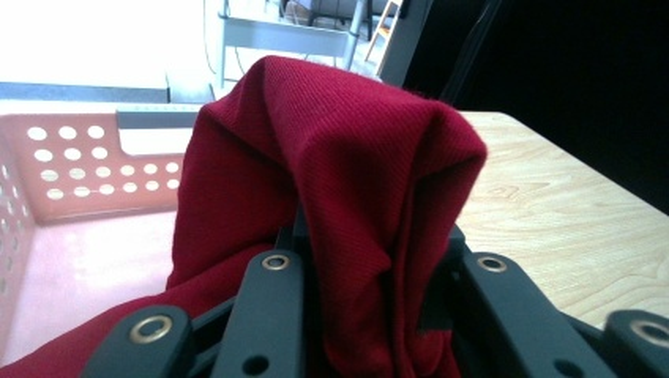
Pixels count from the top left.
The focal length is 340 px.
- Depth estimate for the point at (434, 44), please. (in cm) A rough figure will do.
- 154 cm or so.
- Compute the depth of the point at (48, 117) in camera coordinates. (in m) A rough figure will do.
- That's 0.21 m.
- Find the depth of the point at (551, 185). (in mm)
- That's 483 mm.
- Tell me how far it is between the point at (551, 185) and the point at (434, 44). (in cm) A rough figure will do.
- About 124 cm apart.
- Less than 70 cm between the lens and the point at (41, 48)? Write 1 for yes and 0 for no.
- 0
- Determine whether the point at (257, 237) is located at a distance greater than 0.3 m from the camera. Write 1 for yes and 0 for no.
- 0
